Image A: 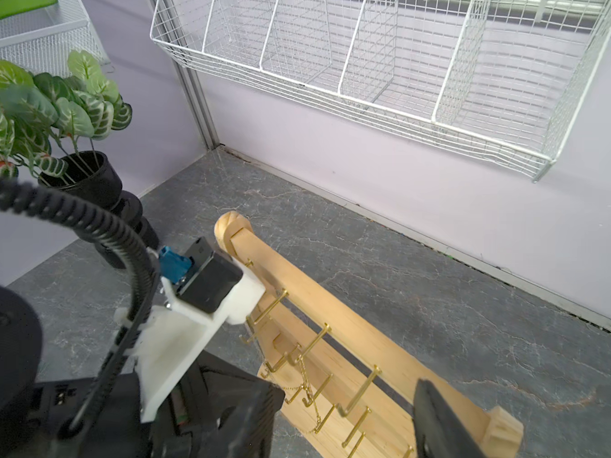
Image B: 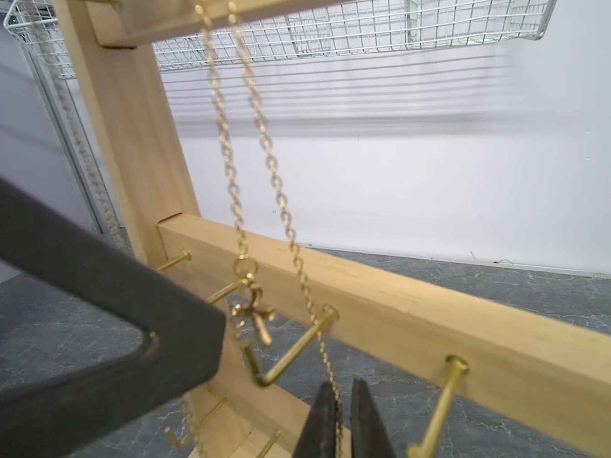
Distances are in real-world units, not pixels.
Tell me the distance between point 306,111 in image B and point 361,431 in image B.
17.4 inches

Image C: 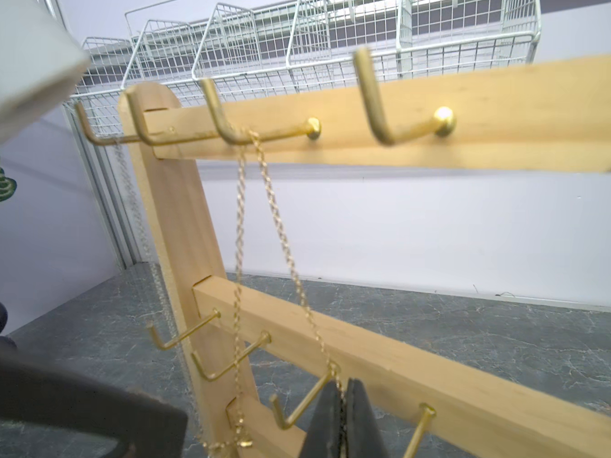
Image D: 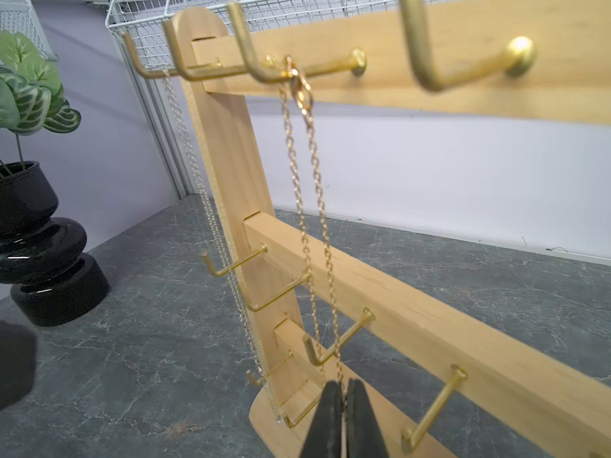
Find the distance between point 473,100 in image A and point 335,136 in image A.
10.3 inches

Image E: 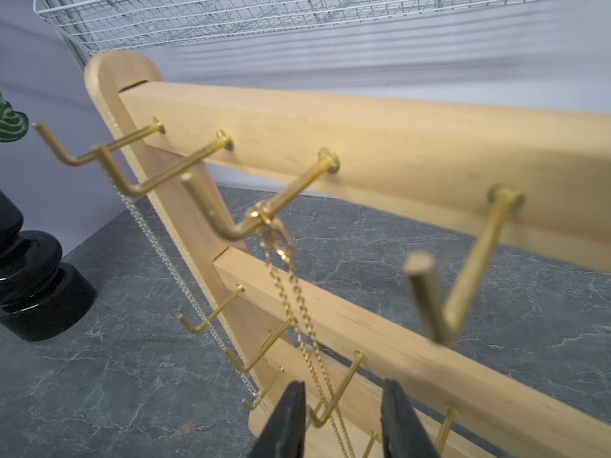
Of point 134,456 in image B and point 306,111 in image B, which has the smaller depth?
Point 134,456 in image B

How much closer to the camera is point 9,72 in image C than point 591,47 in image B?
9.0 inches

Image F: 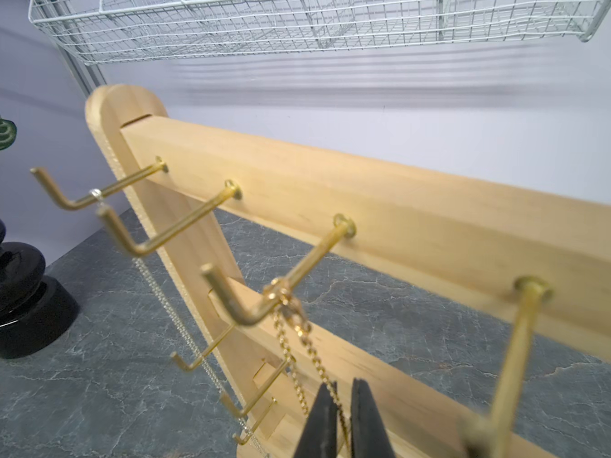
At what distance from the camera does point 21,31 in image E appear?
21.2 inches

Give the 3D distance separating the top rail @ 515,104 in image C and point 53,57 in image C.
4.2 inches

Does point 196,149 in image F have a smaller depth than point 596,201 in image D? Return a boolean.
True

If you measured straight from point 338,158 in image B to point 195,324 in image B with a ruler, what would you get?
16.4 inches

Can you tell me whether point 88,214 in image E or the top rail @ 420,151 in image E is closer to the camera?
The top rail @ 420,151 in image E

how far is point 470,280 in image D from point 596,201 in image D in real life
7.6 inches

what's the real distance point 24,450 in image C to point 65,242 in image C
15.7 inches

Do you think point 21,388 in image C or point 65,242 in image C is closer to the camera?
Point 21,388 in image C

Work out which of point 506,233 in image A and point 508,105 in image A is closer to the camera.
Point 508,105 in image A

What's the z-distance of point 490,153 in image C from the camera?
2.6 inches

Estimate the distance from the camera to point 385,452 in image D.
2.6 inches

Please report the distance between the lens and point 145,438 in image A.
7.1 inches

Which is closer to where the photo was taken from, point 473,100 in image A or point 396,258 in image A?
Point 473,100 in image A

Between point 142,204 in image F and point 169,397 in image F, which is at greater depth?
Point 169,397 in image F

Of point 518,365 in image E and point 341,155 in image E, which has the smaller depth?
Point 341,155 in image E

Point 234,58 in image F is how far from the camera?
19.3 inches

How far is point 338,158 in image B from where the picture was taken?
18.3 inches

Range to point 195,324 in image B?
2.9 inches

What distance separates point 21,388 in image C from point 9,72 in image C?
2.5 inches

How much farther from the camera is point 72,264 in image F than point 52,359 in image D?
6.5 inches

